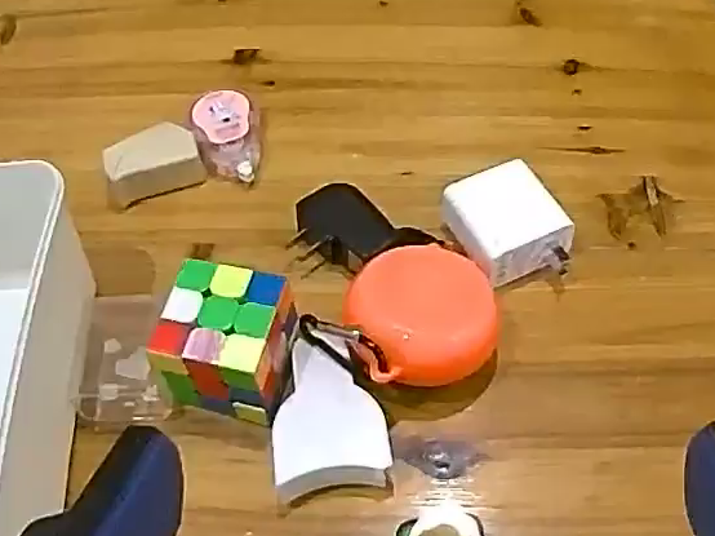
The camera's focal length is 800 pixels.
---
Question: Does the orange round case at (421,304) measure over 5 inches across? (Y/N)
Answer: N

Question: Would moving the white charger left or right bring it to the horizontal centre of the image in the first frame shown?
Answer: left

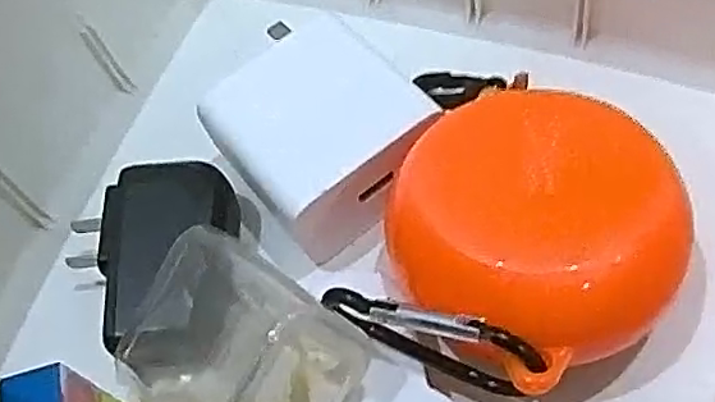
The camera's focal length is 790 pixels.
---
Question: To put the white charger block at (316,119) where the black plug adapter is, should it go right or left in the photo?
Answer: left

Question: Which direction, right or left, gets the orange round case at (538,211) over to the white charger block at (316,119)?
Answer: left

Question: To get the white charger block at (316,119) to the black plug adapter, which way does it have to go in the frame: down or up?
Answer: down

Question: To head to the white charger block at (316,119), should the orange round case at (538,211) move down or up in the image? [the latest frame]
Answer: up

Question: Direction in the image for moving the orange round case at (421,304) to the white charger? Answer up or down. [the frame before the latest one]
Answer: up

